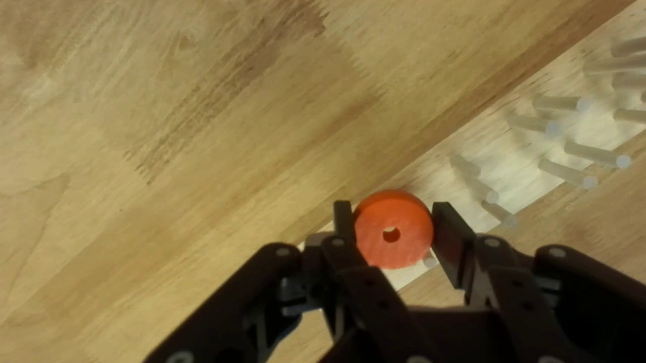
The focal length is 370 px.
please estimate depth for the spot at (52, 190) 21.5 centimeters.
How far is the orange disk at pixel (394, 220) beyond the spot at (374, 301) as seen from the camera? 6.7 centimeters.
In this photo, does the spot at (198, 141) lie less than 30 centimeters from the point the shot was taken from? Yep.
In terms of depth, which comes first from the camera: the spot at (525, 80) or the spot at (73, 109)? The spot at (525, 80).
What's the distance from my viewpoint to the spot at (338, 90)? 19.3 centimeters.
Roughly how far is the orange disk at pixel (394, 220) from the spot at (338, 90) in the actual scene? 7.7 centimeters.
